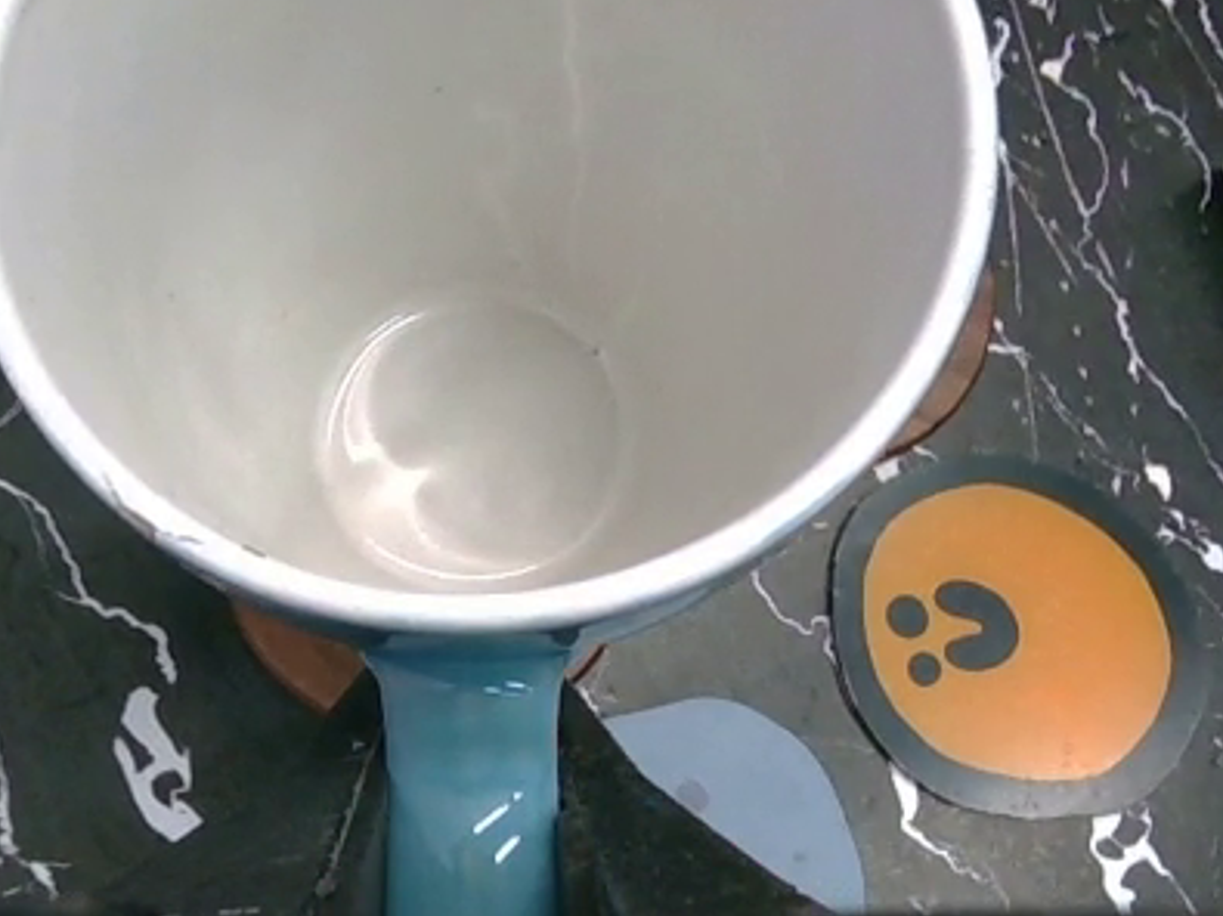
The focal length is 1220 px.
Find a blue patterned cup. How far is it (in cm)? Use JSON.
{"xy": [475, 190], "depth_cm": 14.6}
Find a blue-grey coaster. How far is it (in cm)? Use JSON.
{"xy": [722, 759], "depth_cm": 26.1}
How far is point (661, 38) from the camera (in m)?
0.123
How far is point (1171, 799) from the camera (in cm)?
27.2
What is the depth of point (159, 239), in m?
0.120
